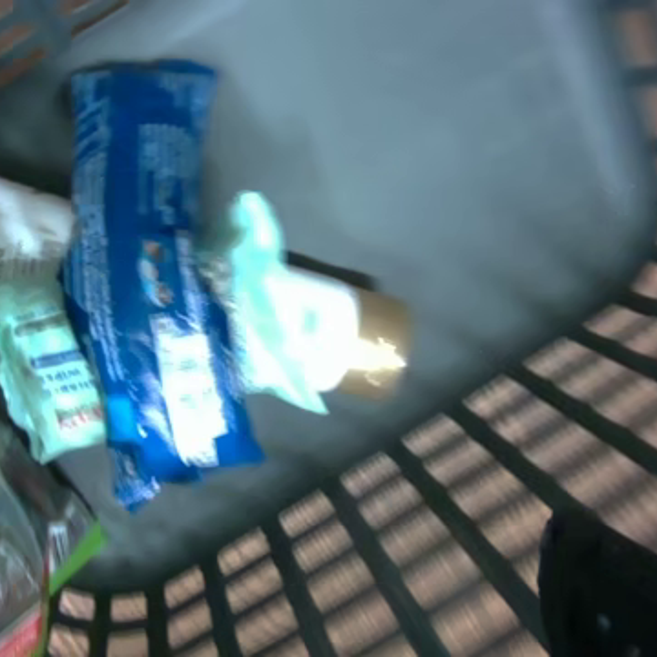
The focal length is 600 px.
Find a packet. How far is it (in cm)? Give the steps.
Location: (146, 312)
Edges: (125, 65), (176, 480)
Size in the image = √((176 − 125)² + (480 − 65)²) = 418 px
Physical size ≈ 16.5 cm
Depth = focal length × physical size ÷ size in the image = 600 × 16.5 ÷ 418 = 23.7 cm
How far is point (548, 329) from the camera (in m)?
0.312
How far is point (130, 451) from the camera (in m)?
0.223
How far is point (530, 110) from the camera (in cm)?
29.2
